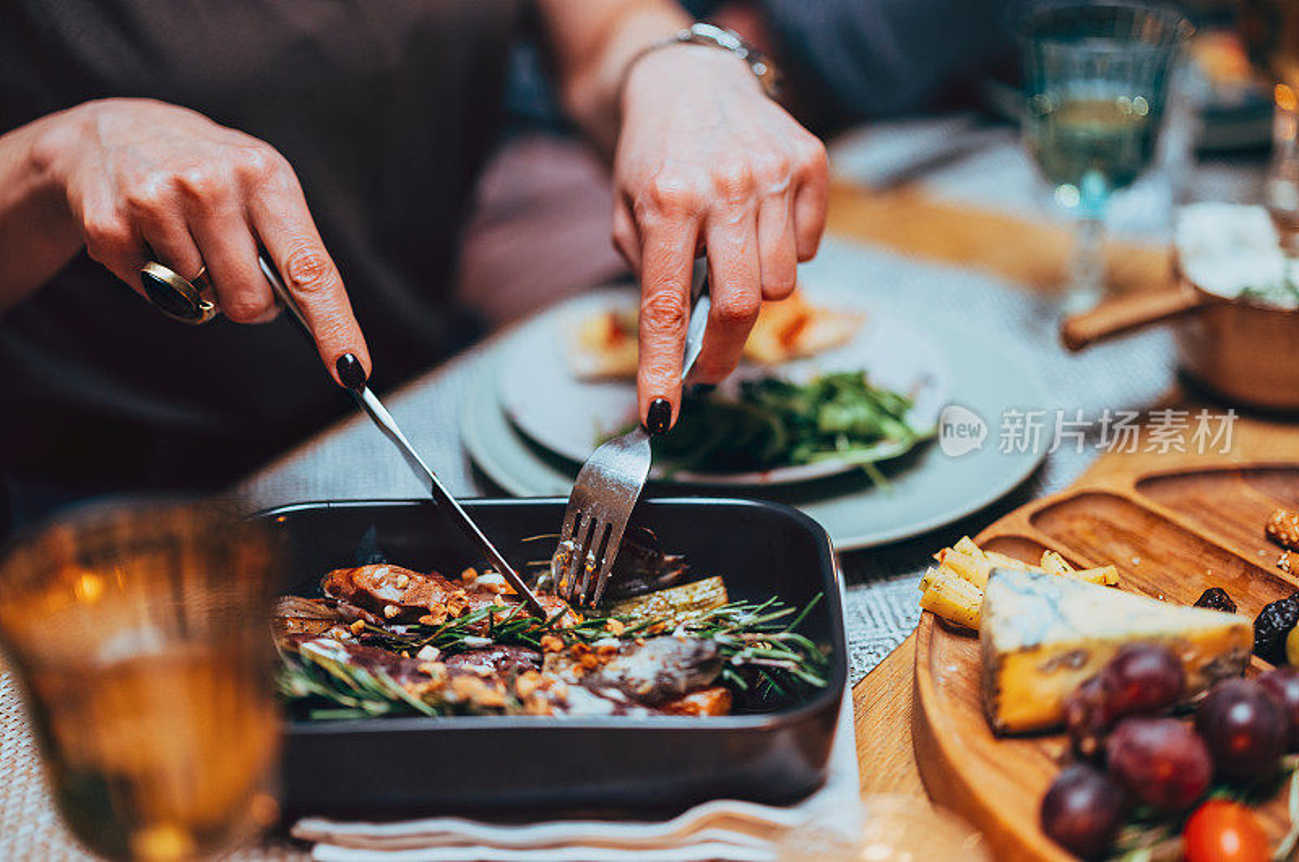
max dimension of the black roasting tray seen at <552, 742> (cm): 17
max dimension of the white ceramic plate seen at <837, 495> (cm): 24
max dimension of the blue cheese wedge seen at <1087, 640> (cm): 8
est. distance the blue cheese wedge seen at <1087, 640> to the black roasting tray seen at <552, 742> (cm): 16
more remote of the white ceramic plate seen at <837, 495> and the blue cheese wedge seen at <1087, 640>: white ceramic plate
